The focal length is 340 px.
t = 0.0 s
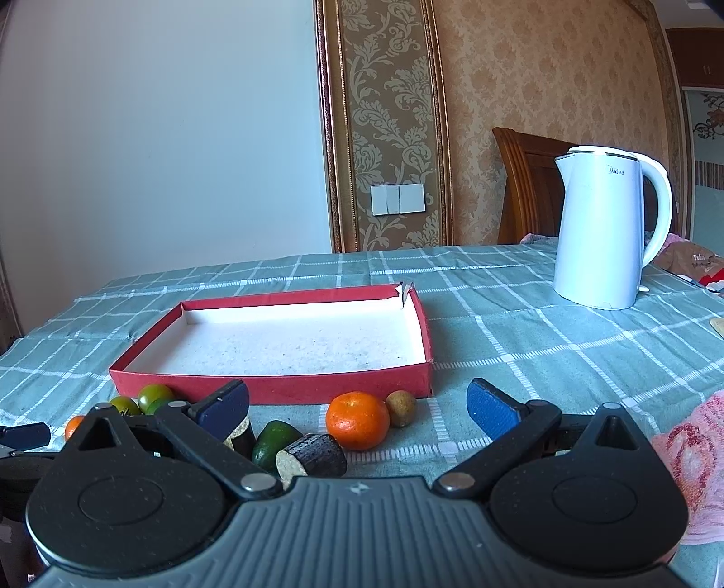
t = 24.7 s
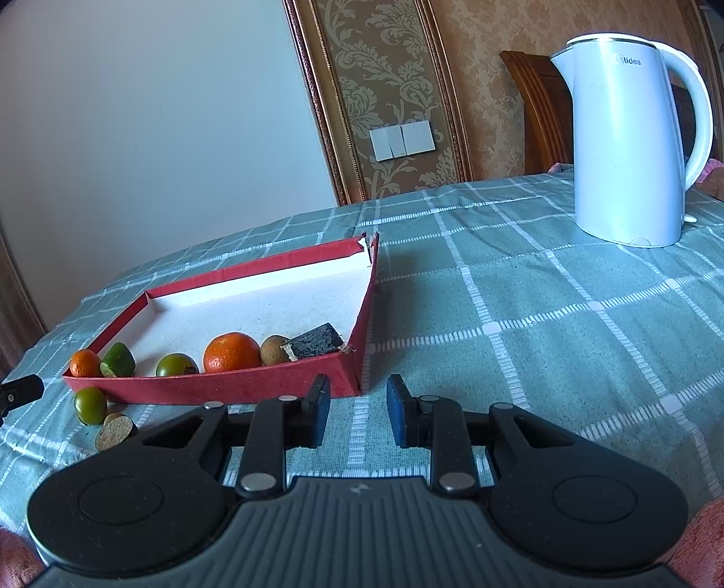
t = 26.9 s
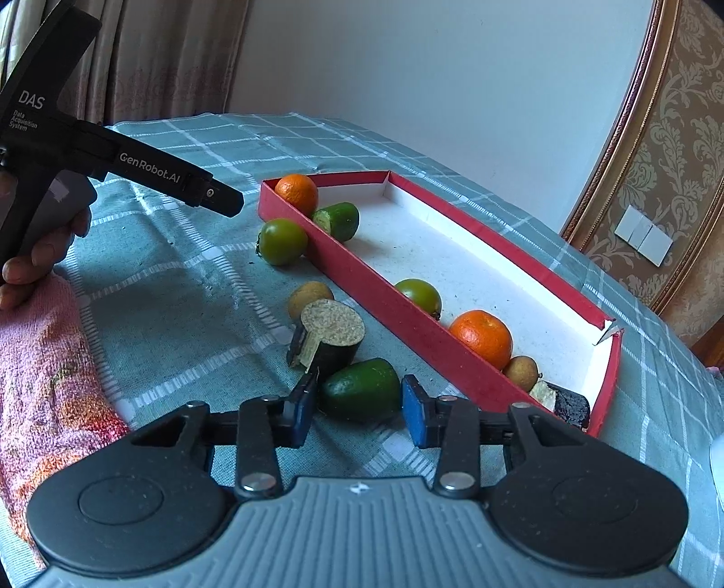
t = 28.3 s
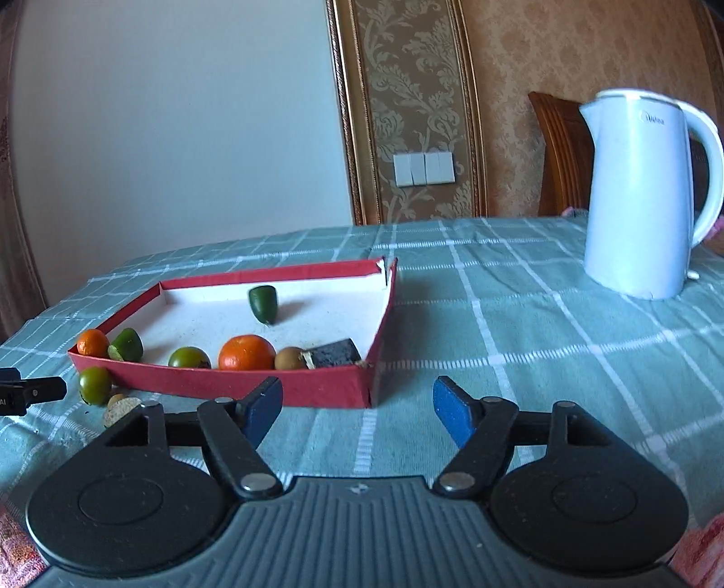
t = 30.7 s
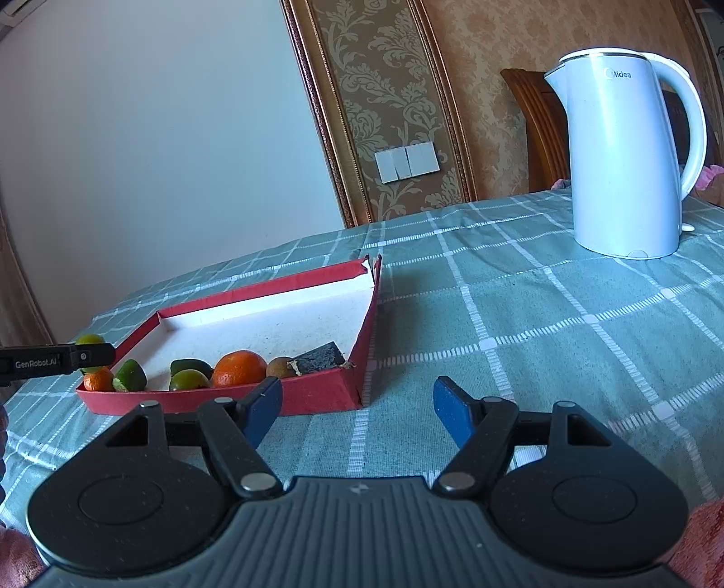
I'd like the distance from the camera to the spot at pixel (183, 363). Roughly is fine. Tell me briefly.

It's roughly 27 centimetres from the lens.

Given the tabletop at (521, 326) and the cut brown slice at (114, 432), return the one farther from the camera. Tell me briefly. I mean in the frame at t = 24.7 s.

That's the tabletop.

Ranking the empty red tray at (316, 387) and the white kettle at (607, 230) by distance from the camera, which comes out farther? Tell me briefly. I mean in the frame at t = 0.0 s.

The white kettle is the more distant one.

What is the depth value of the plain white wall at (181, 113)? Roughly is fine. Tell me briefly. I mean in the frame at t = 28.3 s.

Estimated at 78 centimetres.

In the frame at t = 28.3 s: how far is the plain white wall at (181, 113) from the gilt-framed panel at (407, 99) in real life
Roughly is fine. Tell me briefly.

approx 65 centimetres

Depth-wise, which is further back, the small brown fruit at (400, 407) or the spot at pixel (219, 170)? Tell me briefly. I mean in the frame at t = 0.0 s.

My answer is the spot at pixel (219, 170).

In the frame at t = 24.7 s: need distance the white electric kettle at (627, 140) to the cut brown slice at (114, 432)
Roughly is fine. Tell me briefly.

They're about 49 centimetres apart.

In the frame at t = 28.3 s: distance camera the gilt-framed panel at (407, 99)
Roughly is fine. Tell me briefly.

Maybe 80 centimetres.

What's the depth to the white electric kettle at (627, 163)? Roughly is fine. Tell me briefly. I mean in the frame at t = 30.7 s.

24 centimetres from the camera.

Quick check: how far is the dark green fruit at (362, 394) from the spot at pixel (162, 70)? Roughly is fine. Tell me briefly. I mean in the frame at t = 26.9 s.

About 119 centimetres.

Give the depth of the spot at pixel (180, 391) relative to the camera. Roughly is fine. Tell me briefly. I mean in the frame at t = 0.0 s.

It's about 27 centimetres away.

